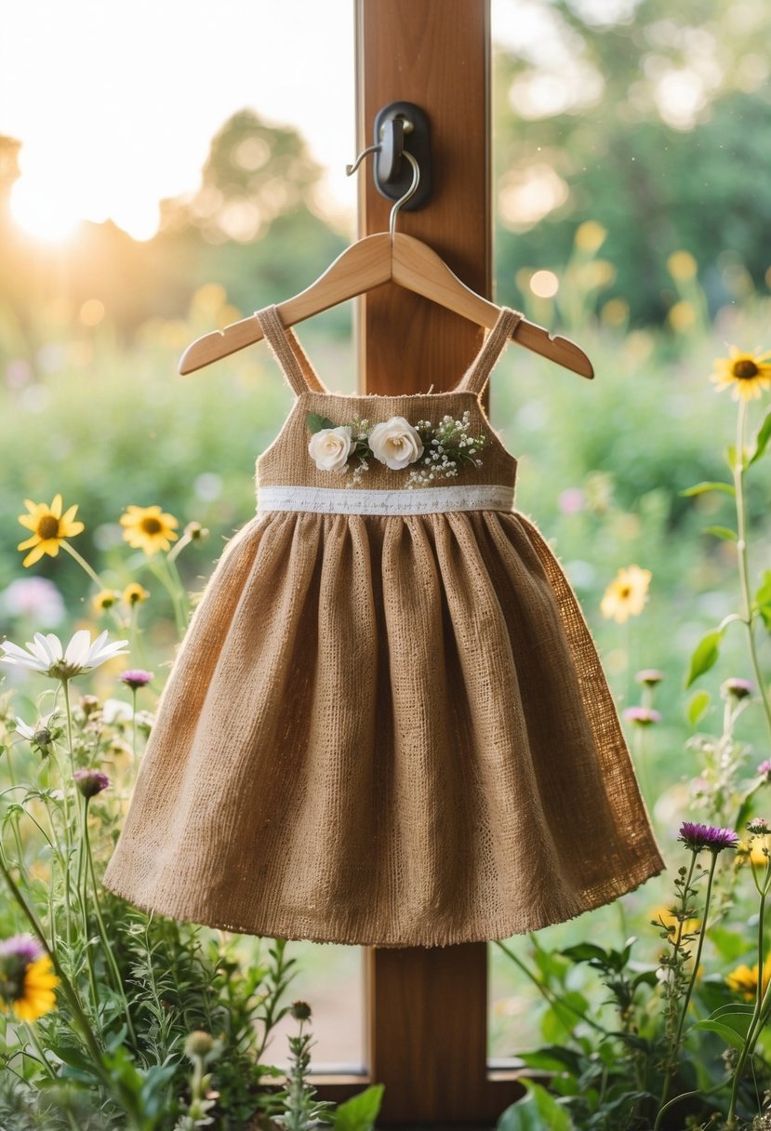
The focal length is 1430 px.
* **measured distance the flower stem seen at [687, 992] to the wooden hanger seen at [377, 272]:** 21.8 inches
* **camera range to the white lace waistband seen at [386, 500]:** 40.4 inches
* **distance camera to the point at [430, 931]:** 38.6 inches
* **the point at [117, 449] camera range:** 49.5 inches
* **distance camera to the baby's breath sprig seen at [445, 449]:** 40.3 inches
* **the flower stem seen at [687, 992] depth estimate:** 38.1 inches
* **nearer item, the point at [468, 812] vs the point at [99, 229]:** the point at [468, 812]
